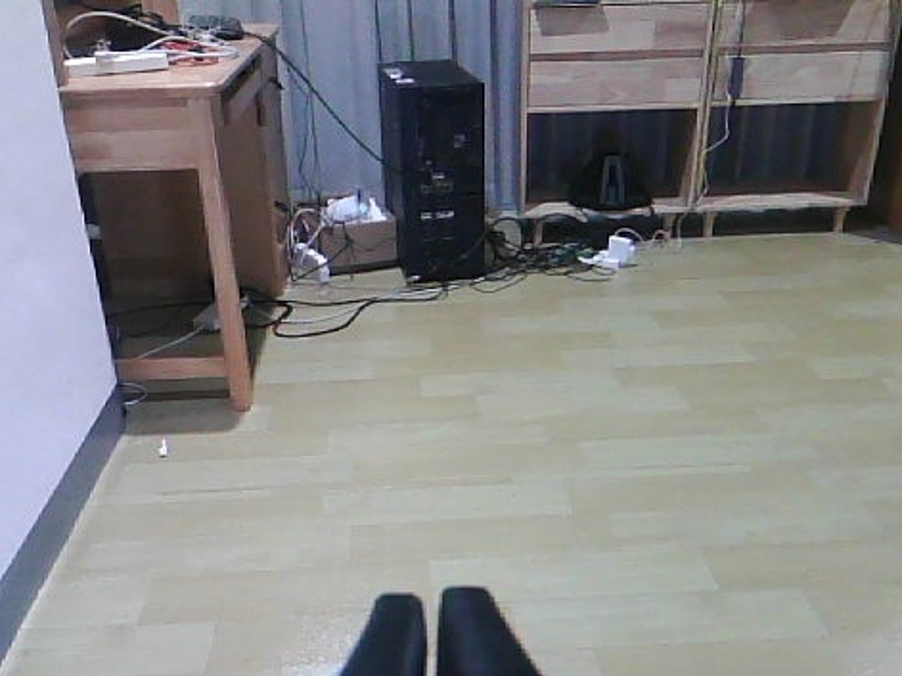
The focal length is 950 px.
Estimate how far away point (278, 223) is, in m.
2.847
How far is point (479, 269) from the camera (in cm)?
294.8
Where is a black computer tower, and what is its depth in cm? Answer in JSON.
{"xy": [429, 96], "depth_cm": 267.7}
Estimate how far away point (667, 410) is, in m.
2.138
